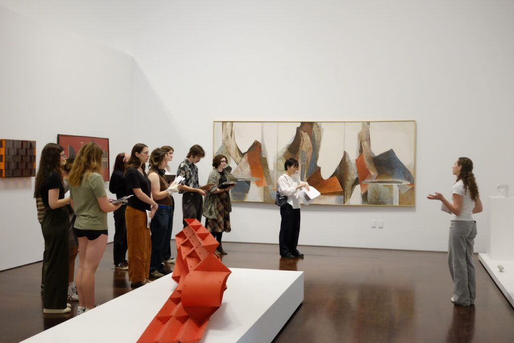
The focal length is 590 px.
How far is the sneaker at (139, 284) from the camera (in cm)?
714.0
